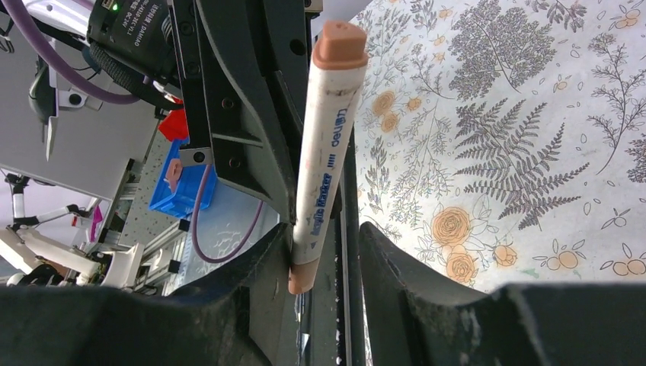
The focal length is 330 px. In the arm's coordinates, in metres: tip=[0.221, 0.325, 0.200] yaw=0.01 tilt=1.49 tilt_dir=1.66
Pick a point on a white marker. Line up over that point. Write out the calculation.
White marker: pixel (340, 57)
Spot straight below the gripper: (324, 227)
Gap right in the picture ≈ 0.066 m
Gap up in the picture ≈ -0.003 m
Picture right, in the arm's axes = (cos(yaw), sin(yaw)) = (cos(0.01), sin(0.01)) = (1.000, 0.010)
Picture up, in the arm's axes = (-sin(yaw), cos(yaw)) = (-0.010, 1.000)
Move = gap right · picture right + gap up · picture up = 0.066 · (1.000, 0.010) + (-0.003) · (-0.010, 1.000) = (0.066, -0.002) m
Target = tip + move = (0.221, 0.325) + (0.066, -0.002) = (0.287, 0.323) m
Distance to move = √(0.066² + (-0.002)²) = 0.066 m
Already lined up (within 0.02 m)? 0.066 ≥ 0.02, so no
